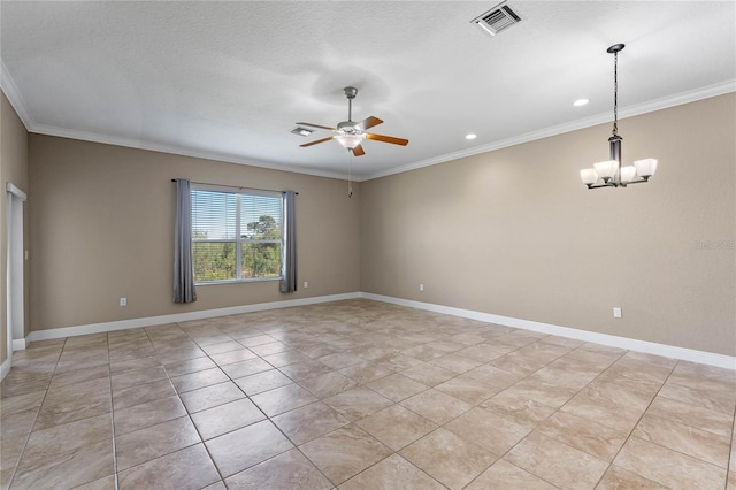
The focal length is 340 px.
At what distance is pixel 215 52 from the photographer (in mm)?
2850

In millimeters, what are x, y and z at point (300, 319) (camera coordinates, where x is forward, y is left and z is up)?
(5906, 1173, -1294)

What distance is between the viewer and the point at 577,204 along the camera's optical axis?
4594 mm

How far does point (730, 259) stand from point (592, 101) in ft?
7.18

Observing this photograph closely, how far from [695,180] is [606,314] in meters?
1.80

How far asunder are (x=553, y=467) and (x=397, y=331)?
312 cm

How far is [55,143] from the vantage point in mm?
4754

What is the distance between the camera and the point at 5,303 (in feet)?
11.5

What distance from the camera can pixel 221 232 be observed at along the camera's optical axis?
20.6ft

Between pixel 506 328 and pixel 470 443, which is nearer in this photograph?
pixel 470 443

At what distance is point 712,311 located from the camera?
3.61 m

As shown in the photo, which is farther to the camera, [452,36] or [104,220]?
[104,220]

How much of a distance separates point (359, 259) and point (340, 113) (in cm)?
453

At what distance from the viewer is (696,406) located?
2736 millimetres

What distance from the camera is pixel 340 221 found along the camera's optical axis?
7.91m

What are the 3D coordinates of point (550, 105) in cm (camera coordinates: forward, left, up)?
(401, -216, 166)

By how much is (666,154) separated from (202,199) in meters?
6.75

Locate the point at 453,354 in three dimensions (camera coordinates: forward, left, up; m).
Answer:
(4.01, -1.01, -1.30)

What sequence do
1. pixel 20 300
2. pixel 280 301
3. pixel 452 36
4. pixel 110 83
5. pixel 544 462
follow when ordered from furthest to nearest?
pixel 280 301 → pixel 20 300 → pixel 110 83 → pixel 452 36 → pixel 544 462

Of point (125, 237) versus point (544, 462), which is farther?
point (125, 237)

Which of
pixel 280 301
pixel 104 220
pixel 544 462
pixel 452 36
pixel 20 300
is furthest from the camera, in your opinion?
pixel 280 301

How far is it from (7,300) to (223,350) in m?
2.26

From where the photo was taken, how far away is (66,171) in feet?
15.8
